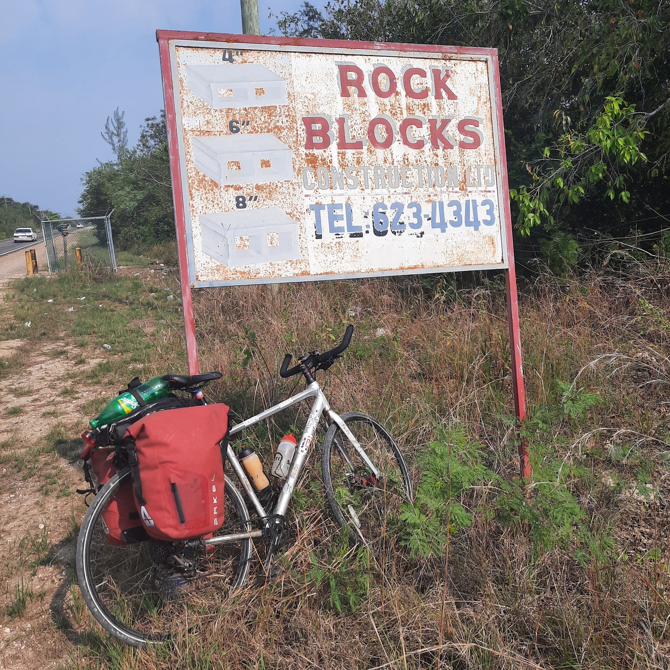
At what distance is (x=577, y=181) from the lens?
6023 mm

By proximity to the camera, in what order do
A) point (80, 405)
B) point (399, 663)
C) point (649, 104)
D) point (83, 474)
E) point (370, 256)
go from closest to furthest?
point (399, 663)
point (370, 256)
point (83, 474)
point (80, 405)
point (649, 104)

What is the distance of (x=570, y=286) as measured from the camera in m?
5.38

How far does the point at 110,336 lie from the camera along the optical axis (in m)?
7.86

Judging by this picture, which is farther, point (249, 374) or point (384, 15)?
point (384, 15)

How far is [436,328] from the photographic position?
15.5 feet

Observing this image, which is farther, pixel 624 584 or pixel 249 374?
pixel 249 374

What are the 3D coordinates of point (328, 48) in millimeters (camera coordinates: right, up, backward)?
(-34, 1636, -3059)

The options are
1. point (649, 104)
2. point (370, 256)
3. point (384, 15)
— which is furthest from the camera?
point (384, 15)

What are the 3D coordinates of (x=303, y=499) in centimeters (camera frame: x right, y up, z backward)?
(-16, -87, -282)

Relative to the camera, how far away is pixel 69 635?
248 centimetres

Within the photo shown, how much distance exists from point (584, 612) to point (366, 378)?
7.08 ft

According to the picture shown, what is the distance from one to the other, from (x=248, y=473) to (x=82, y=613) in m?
1.02

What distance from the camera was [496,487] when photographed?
276cm

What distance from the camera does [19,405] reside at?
537 centimetres

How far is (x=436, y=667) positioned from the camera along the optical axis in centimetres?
201

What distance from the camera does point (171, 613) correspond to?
2400 millimetres

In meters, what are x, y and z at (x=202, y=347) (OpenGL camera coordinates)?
(-1.31, -0.12, -5.30)

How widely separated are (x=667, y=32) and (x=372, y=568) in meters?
5.63

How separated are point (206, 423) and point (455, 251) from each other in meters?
1.91

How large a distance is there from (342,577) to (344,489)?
1.59ft

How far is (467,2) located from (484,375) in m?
5.78
